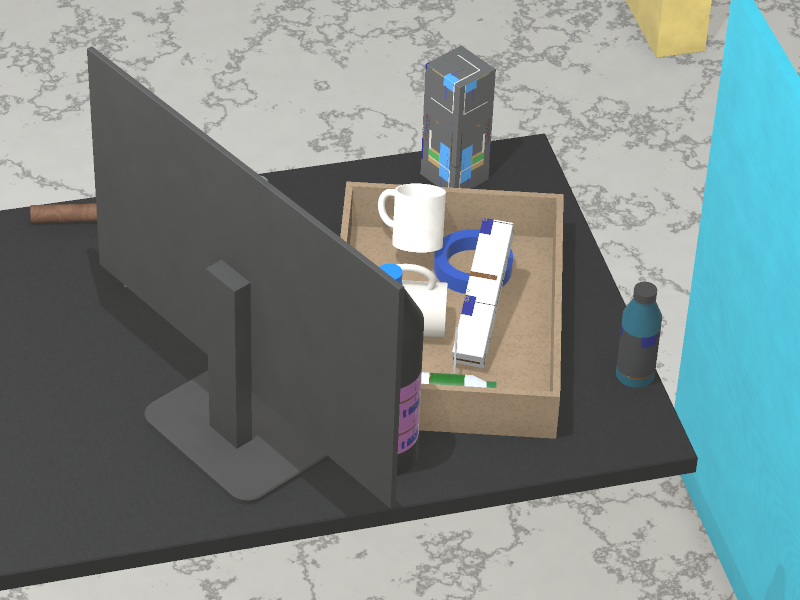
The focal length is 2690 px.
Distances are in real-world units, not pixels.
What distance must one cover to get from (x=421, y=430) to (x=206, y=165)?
0.493m

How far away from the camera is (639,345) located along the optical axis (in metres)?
3.487

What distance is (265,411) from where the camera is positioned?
136.64 inches

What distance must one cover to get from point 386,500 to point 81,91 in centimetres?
210.0

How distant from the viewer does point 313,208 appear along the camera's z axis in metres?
3.786

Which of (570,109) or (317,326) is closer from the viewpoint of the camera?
(317,326)

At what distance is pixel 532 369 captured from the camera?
11.659 ft

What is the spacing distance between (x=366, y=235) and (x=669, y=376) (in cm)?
103.3

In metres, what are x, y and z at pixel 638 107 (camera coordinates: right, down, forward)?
(0.457, -0.369, 5.162)

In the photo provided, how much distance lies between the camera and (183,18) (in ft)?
17.480

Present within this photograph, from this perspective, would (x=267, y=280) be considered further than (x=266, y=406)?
No

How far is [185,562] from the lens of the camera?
4.267 m

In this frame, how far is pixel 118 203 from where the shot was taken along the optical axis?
134.91 inches

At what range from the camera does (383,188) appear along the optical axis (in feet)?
12.165

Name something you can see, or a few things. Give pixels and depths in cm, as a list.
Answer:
- mug (415, 216): 363.6 cm

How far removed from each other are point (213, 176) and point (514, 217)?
0.649 metres

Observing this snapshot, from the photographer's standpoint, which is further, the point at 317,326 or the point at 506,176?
the point at 506,176

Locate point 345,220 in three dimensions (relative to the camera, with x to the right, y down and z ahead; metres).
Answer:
(-0.074, -0.108, 3.654)
